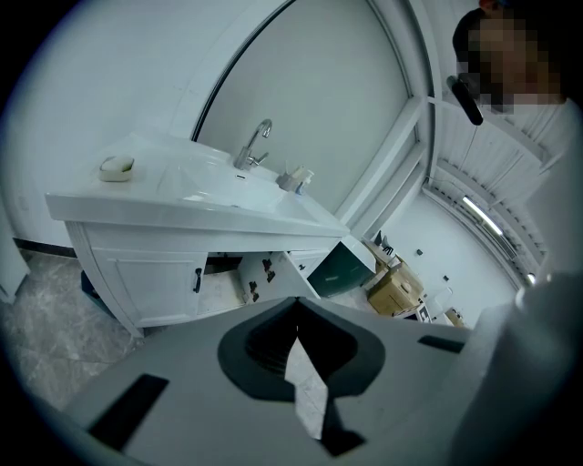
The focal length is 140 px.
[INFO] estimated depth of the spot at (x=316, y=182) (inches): 49.1
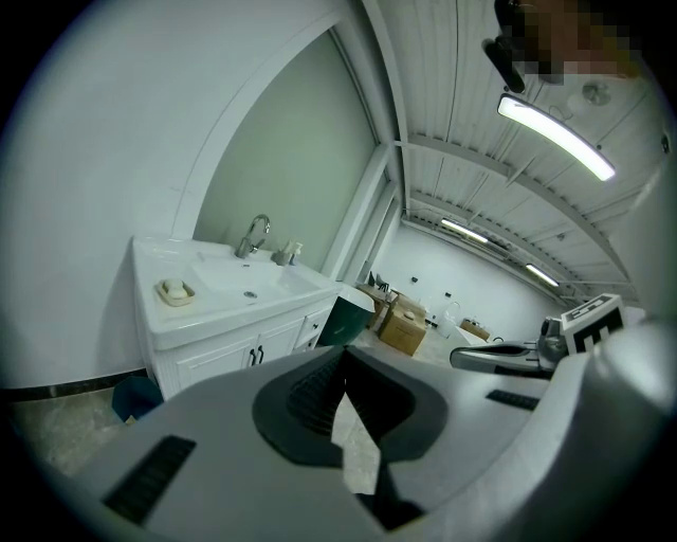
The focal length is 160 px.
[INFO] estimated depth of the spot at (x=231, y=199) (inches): 30.1
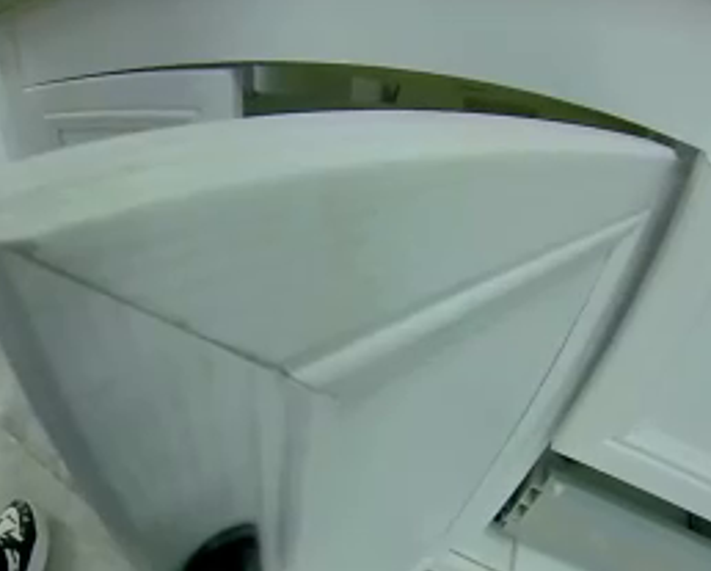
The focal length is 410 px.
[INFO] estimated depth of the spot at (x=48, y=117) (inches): 15.3
